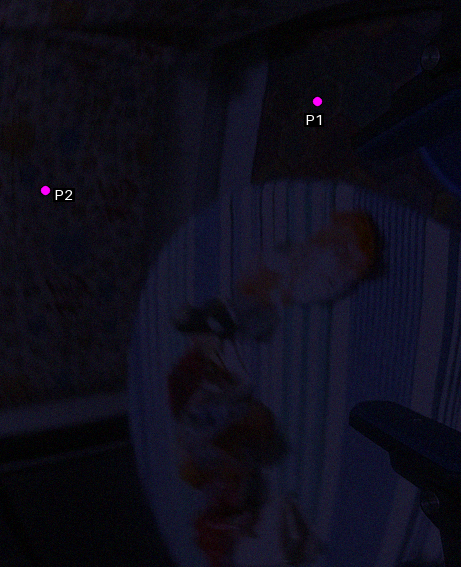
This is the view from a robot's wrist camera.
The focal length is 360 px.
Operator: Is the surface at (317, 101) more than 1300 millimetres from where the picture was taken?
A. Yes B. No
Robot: B
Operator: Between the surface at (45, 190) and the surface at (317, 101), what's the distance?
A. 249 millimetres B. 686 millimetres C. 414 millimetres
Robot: B
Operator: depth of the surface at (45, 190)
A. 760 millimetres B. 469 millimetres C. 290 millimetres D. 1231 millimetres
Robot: A
